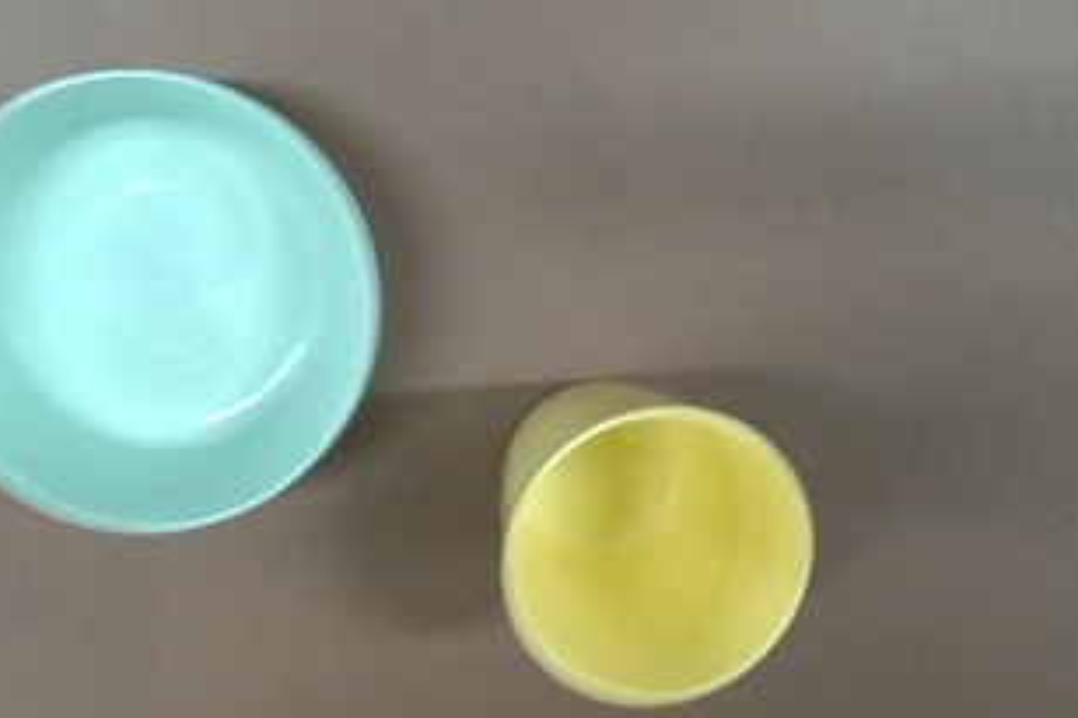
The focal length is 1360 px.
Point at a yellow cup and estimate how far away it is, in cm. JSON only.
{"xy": [652, 509], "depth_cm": 41.2}
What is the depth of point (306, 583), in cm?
41.6
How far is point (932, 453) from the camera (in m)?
0.419
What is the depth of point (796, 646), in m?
0.432
